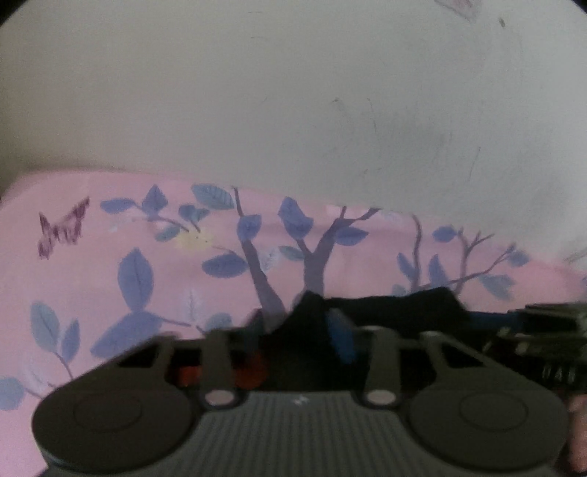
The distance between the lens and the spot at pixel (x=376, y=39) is 13.9 cm.
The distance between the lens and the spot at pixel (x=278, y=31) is 13.9 cm.
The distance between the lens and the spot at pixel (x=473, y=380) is 6.1 cm.
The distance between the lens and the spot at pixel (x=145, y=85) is 16.3 cm.
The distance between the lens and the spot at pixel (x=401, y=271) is 22.0 cm.
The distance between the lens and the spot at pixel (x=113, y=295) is 15.2 cm.
